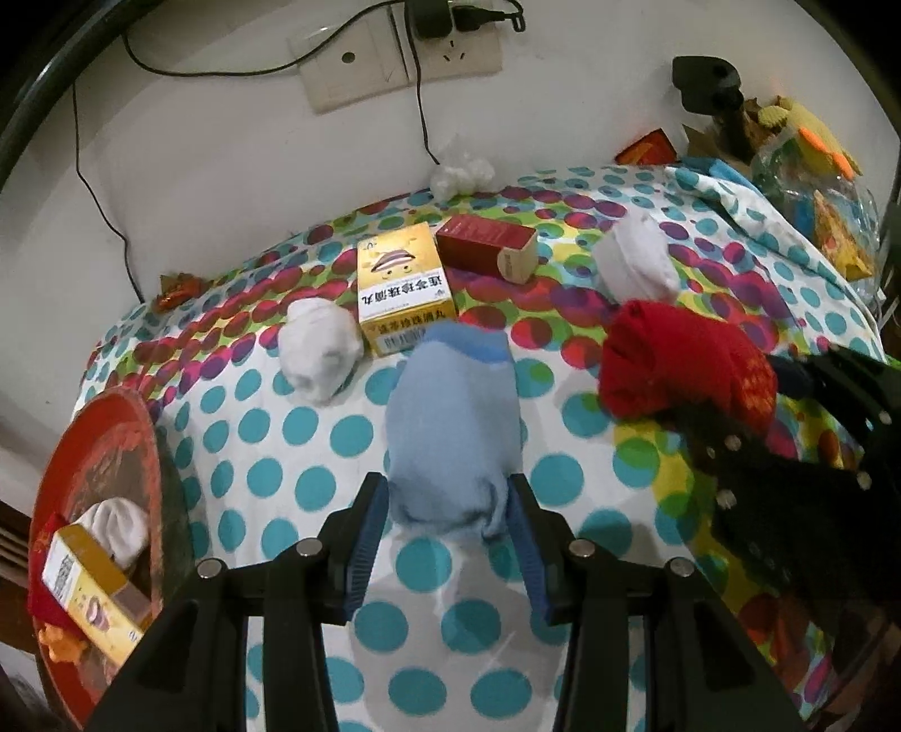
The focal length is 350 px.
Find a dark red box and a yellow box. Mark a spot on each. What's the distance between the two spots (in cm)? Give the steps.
Dark red box: at (487, 248), depth ≈ 19.8 cm
Yellow box: at (403, 288), depth ≈ 18.3 cm
Difference in the image plane ≈ 5.8 cm
Depth difference = 19.8 − 18.3 = 1.5 cm
Total distance = √(difference in the image plane² + depth difference²) = √(5.8² + 1.5²) = 6.0 cm
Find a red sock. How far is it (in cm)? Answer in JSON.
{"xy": [676, 366], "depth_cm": 11.5}
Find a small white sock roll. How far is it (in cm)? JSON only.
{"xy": [321, 349], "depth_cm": 16.7}
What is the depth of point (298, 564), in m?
0.07
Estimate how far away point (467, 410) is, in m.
0.13
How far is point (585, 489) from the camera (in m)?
0.14
